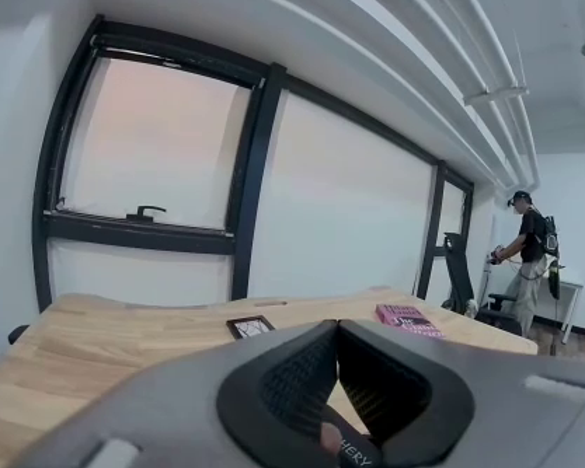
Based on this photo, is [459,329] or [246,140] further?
[246,140]

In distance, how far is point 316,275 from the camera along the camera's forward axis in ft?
4.20

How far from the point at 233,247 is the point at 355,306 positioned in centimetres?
60.6

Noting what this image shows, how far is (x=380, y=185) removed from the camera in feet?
4.64

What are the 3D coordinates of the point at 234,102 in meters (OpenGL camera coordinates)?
(-0.305, 0.635, -0.943)

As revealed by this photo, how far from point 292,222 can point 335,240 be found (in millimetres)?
326

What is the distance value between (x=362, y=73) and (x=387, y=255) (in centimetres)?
129.2

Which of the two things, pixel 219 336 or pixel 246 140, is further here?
pixel 246 140

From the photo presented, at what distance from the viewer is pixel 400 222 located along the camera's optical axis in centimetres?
157.6

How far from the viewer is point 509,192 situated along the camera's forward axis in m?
2.31

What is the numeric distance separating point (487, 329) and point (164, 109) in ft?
5.43

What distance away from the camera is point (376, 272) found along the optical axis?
5.032ft

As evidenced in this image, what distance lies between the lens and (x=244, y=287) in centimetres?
102.0

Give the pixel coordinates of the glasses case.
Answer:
[355,458]

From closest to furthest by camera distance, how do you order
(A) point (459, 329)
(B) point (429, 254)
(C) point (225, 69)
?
(A) point (459, 329)
(C) point (225, 69)
(B) point (429, 254)

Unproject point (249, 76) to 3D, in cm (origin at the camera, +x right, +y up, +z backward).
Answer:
(-23.9, 74.8, -87.9)

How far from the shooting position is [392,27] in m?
0.68

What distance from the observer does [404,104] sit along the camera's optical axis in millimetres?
989
